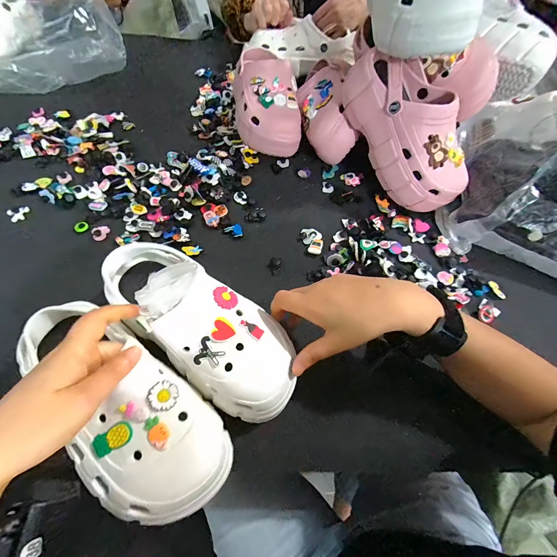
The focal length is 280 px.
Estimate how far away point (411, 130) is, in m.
0.390
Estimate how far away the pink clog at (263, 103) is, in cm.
54.5
